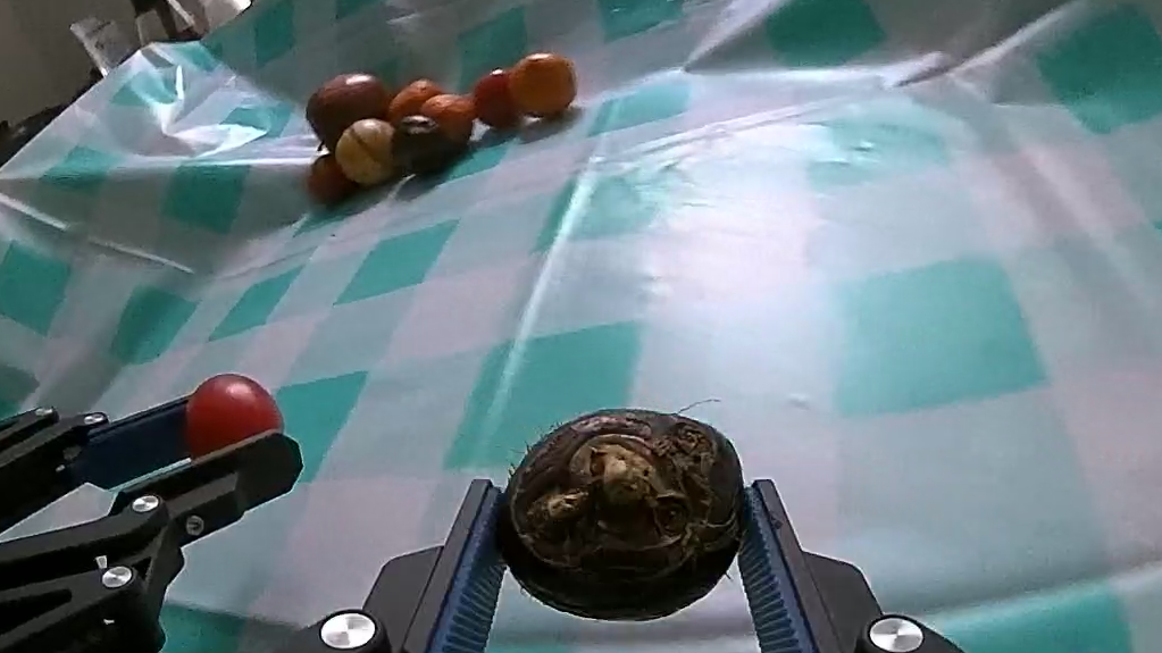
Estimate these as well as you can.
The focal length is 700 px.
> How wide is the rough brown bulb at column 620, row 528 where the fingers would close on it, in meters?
about 0.040m
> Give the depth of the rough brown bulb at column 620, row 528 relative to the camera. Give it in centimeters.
about 10.3cm
